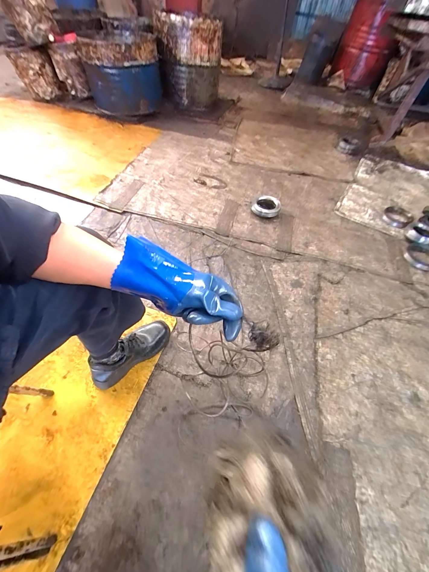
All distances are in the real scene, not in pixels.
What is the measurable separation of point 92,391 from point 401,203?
183.9 centimetres

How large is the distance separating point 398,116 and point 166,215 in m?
1.77

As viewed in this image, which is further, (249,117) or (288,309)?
(249,117)

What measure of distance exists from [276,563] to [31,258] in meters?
0.41

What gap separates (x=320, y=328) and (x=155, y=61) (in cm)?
218.2

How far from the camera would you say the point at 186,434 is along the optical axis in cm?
65.3

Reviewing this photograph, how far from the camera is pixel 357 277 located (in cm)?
103.2

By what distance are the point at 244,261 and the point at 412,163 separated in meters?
1.76

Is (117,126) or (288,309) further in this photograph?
(117,126)

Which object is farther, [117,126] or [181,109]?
[181,109]

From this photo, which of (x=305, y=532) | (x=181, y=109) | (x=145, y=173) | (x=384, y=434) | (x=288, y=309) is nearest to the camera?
(x=305, y=532)

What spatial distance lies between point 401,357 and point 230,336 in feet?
2.72

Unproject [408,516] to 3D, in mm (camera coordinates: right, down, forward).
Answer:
(486, 578, 586)

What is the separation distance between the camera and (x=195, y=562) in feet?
1.69

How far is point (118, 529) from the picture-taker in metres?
0.53

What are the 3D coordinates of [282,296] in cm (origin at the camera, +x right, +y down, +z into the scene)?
(27.5, 4.2, 94.9)

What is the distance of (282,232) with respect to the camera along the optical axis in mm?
1161

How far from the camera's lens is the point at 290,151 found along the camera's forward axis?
1650 mm

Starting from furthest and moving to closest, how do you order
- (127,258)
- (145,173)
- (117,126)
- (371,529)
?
(117,126), (145,173), (371,529), (127,258)

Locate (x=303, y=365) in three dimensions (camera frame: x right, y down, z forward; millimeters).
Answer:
(303, 269, 794)

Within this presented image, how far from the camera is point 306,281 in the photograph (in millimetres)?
1003

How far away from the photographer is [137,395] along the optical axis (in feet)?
2.30

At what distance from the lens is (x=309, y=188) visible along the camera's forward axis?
1418mm
